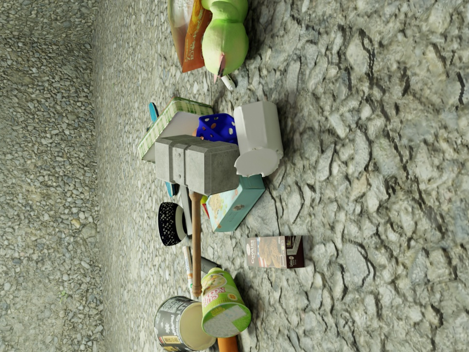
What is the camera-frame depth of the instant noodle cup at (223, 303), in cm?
90.9
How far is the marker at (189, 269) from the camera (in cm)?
119.6
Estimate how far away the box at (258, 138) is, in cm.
74.6
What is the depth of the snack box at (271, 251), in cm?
76.9
